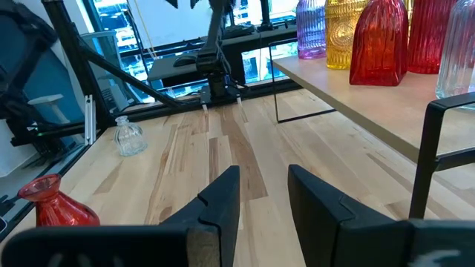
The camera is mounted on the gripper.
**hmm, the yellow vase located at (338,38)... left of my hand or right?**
right

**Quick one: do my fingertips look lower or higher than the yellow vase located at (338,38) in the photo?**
lower

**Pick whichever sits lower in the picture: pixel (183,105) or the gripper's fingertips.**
the gripper's fingertips

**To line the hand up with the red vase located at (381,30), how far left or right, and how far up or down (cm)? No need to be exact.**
right 13 centimeters; up 7 centimeters

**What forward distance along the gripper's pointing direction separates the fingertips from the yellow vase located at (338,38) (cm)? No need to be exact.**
28 centimeters

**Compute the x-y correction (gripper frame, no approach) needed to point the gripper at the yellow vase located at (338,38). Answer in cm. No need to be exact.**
right 13 centimeters; up 6 centimeters

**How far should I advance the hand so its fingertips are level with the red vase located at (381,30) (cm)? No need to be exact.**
17 centimeters

